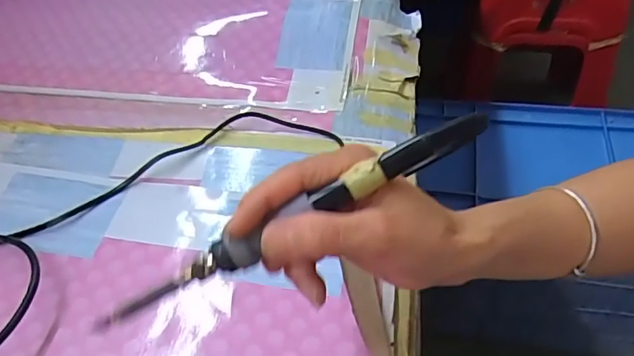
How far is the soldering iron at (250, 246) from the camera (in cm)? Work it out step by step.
Edge pixels: (94, 327), (489, 116)
True size across the line of sight ≈ 21.8 cm
Size in pixels = sqrt((489 - 94)^2 + (327 - 116)^2) = 448 px
Focal length ≈ 510 px
Distance from the camera = focal length * true size / size in pixels = 510 * 21.8 / 448 = 24.8 cm
